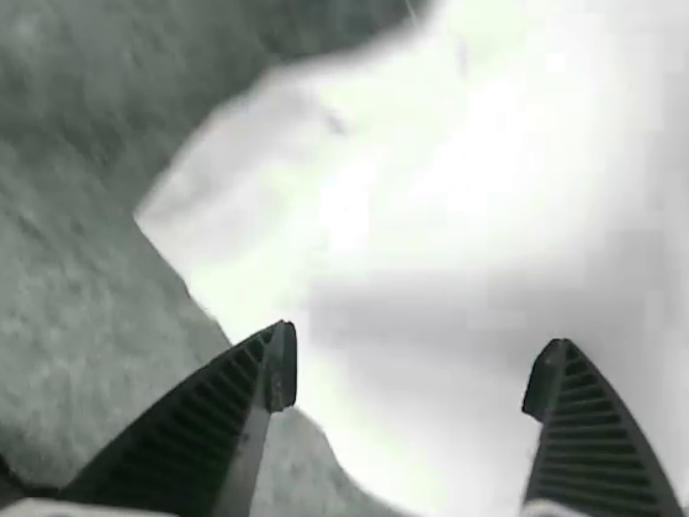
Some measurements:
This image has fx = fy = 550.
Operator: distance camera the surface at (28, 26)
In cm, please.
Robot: The camera is 12.8cm from the surface at (28, 26).
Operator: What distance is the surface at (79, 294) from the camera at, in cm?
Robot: About 17.8cm from the camera.
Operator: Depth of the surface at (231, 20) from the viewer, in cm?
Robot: Looks like 12.5cm.
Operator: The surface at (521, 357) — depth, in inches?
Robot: Somewhere near 7.0in.
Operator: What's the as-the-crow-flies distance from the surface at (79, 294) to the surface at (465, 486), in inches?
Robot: Straight line: 6.2in.
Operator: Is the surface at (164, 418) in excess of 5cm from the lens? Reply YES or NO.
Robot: YES
